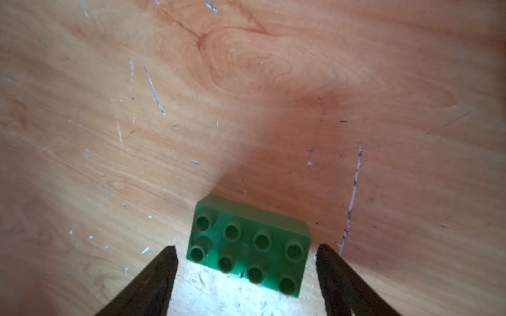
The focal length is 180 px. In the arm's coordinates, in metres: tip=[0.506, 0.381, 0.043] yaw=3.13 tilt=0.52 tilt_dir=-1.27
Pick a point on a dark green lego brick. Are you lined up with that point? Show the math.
Dark green lego brick: at (252, 242)
Where the gripper would land: (249, 255)
Gap right in the picture ≈ 0.002 m
Gap up in the picture ≈ 0.008 m
Picture right, in the arm's axes = (cos(yaw), sin(yaw)) = (cos(3.13), sin(3.13)) = (-1.000, 0.012)
Picture up, in the arm's axes = (-sin(yaw), cos(yaw)) = (-0.012, -1.000)
Move = gap right × picture right + gap up × picture up = 0.002 × (-1.000, 0.012) + 0.008 × (-0.012, -1.000) = (-0.002, -0.008) m
New position = tip + move = (0.506, 0.381) + (-0.002, -0.008) = (0.504, 0.373) m
Length of the move = √((-0.002)² + (-0.008)²) = 0.008 m
Lined up (within 0.02 m)? 0.008 < 0.02, so yes
